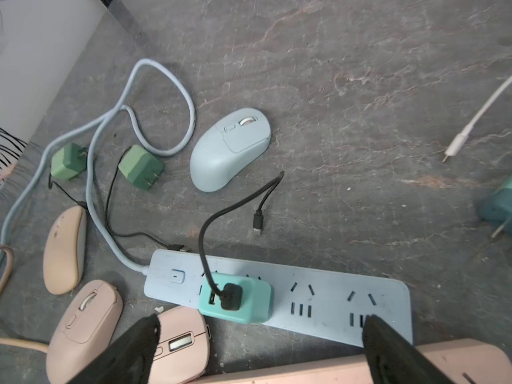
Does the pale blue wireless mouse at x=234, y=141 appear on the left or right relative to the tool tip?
left

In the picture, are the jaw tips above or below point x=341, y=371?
above

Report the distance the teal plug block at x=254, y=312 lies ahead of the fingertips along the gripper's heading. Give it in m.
~0.036 m

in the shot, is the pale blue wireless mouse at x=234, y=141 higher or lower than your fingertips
higher

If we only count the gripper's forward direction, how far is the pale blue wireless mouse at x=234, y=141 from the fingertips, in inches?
~6.9 in

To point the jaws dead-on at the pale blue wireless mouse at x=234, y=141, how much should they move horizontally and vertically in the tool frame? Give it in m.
0.029 m left; 0.033 m up

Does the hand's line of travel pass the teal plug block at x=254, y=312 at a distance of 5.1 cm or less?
yes

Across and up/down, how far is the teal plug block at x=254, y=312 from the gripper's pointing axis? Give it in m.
0.004 m left; 0.036 m down

